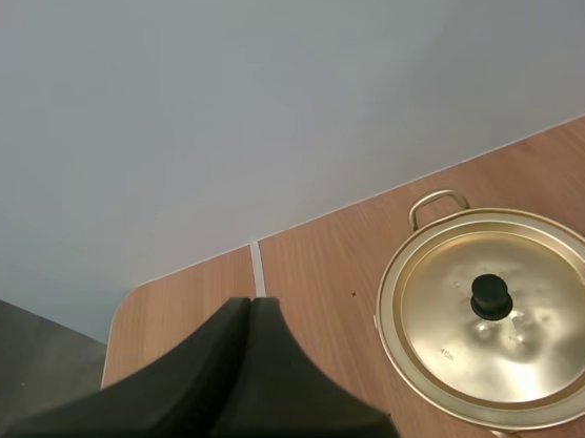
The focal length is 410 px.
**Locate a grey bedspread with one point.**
not in frame

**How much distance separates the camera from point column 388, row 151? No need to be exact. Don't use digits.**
forty-five centimetres

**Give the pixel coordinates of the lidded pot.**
column 502, row 319

